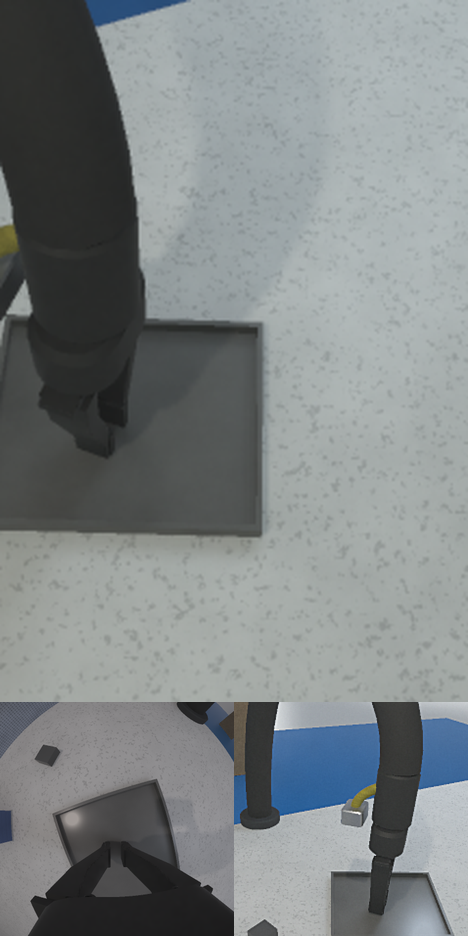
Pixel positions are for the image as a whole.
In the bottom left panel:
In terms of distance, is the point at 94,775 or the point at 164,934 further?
the point at 94,775

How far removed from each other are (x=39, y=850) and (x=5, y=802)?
0.401 feet

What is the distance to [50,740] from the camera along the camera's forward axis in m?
0.151

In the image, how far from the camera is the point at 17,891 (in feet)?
0.499

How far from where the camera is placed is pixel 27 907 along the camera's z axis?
154 millimetres

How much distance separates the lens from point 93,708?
6.02 inches

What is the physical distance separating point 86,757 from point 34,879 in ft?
0.762

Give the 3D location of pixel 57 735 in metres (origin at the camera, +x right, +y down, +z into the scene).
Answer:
(-0.106, -0.153, 0.151)

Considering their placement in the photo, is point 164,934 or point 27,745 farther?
point 27,745

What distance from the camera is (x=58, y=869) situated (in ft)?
0.515

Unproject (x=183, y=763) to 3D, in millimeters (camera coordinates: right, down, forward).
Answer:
(117, -96, 164)

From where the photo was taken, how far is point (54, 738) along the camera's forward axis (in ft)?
0.495

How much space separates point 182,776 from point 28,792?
260mm

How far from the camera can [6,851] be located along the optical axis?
0.150 metres

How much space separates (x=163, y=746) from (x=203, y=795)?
113mm

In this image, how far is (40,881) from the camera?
0.510ft
